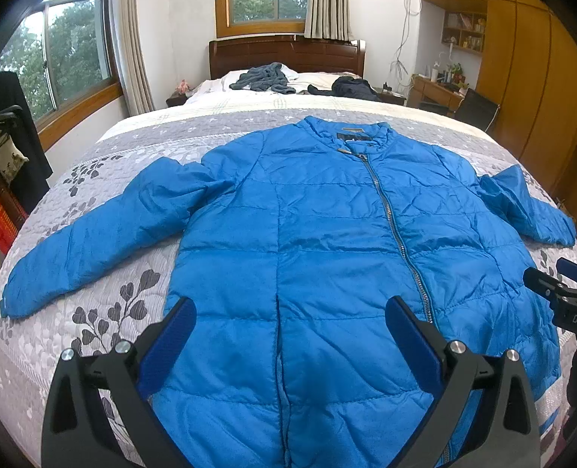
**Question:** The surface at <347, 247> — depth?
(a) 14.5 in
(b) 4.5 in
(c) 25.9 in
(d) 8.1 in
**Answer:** (d)

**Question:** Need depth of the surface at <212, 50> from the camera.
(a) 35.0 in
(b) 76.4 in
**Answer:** (b)

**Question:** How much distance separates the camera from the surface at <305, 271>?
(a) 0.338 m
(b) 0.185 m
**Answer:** (b)

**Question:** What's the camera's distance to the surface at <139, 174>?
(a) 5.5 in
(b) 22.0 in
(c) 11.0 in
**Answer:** (c)

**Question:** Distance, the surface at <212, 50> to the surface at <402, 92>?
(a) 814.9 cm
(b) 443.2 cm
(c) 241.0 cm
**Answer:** (c)

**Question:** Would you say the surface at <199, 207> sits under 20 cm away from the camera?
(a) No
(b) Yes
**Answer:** (a)

